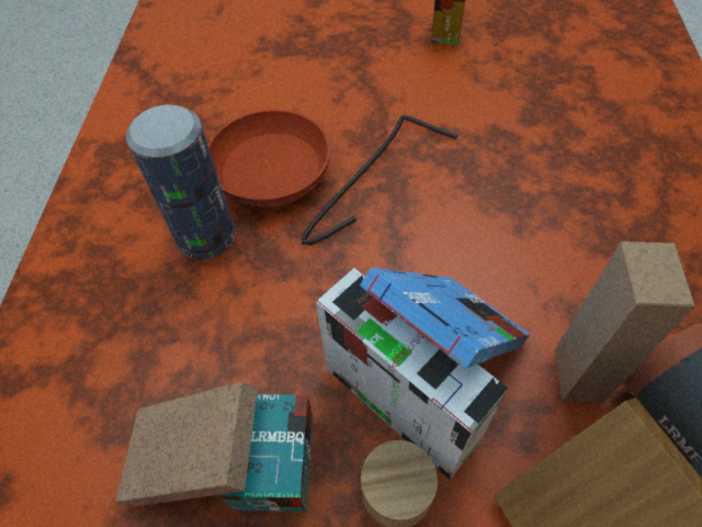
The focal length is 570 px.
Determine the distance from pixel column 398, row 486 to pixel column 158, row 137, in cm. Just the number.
28.6
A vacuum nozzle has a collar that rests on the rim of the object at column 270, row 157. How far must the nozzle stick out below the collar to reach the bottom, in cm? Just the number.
2.1
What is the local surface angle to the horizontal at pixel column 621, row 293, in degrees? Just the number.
90
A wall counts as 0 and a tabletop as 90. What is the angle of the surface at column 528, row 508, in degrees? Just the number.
40
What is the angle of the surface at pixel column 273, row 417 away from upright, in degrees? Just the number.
90
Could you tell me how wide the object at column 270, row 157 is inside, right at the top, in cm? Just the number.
11.4
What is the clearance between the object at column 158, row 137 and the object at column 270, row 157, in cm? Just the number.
1.2
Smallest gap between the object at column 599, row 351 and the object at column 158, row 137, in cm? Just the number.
28.7
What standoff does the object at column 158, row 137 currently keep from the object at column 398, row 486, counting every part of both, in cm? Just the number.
22.1
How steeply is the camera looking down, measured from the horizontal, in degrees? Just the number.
56
